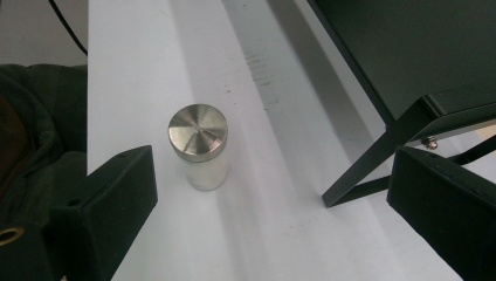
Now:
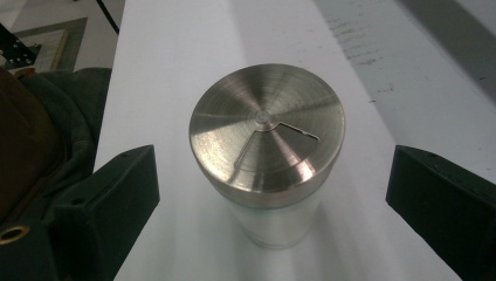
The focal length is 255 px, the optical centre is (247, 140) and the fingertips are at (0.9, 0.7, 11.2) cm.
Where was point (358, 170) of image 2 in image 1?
[254, 150]
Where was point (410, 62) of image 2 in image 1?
[289, 85]
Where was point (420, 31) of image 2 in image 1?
[298, 64]
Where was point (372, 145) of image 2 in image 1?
[262, 136]
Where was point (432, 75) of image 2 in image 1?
[300, 94]
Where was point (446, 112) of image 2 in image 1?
[304, 118]
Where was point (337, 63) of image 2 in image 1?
[247, 83]
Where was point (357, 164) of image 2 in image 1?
[254, 146]
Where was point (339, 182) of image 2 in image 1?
[241, 154]
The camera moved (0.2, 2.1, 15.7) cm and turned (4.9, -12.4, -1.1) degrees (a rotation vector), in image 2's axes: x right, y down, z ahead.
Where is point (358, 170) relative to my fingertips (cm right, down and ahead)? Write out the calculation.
Same point in image 1: (254, 150)
Lens distortion: small
Corrected for the turn = (254, 150) rotated by (-4.9, 12.4, 1.1) degrees = (310, 173)
Shift in x = 310 − 358 = -48 px
Pixels from centre = 310 − 247 = 63 px
Depth = (focal length × move right − pixels from centre × move ahead) ÷ shift = (255 × 0.2 − 63 × 15.7) ÷ (-48) = (51 − 989.1) ÷ (-48) = -938.1 ÷ (-48) = 19.5 cm
Right of the camera = (x − centre x) × depth ÷ focal length = (358 − 247) × 19.5 ÷ 255 = 8.5 cm
Down from the camera = (y − centre y) × depth ÷ focal length = (170 − 140) × 19.5 ÷ 255 = 2.3 cm
From the fingertips = (right, down, depth) − fingertips = (8.5, 2.3, 19.5) − (0.9, 0.7, 11.2) = (7.6, 1.6, 8.3) cm
Between the fingers? no
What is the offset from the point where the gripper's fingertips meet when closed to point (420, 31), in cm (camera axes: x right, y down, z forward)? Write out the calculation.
Same point in image 1: (298, 64)
Lens distortion: small
Corrected for the turn = (298, 64) rotated by (-4.9, 12.4, 1.1) degrees = (358, 84)
Shift in x = 358 − 420 = -62 px
Pixels from centre = 358 − 247 = 111 px
Depth = (focal length × move right − pixels from centre × move ahead) ÷ shift = (255 × 0.2 − 111 × 15.7) ÷ (-62) = (51 − 1742.7) ÷ (-62) = -1691.7 ÷ (-62) = 27.3 cm
Right of the camera ≈ 18.7 cm
Down from the camera ≈ -11.8 cm
From the fingertips = (right, down, depth) − fingertips = (18.7, -11.8, 27.3) − (0.9, 0.7, 11.2) = (17.8, -12.5, 16.1) cm
Between the fingers? no
